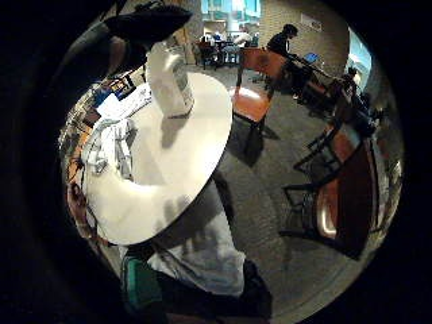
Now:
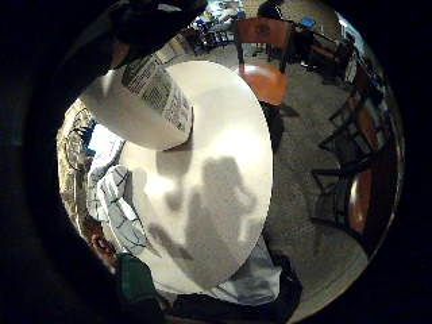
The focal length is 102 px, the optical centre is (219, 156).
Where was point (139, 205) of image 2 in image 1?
[135, 151]
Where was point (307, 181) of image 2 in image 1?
[278, 195]
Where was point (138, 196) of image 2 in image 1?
[136, 145]
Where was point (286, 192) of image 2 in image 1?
[257, 203]
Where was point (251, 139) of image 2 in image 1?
[222, 119]
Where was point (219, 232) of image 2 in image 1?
[191, 164]
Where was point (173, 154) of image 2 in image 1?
[174, 120]
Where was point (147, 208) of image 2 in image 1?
[141, 152]
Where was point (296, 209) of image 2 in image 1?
[265, 221]
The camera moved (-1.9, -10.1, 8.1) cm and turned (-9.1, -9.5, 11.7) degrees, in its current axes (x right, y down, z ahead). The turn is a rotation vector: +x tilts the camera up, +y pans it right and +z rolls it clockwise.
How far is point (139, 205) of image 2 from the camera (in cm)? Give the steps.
Same point in image 1: (135, 151)
Lens distortion: too large to triangulate
Estimated depth: about 14.7 cm
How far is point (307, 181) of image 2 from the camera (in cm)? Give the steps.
Same point in image 1: (278, 195)
Lens distortion: too large to triangulate
Estimated depth: about 68.2 cm
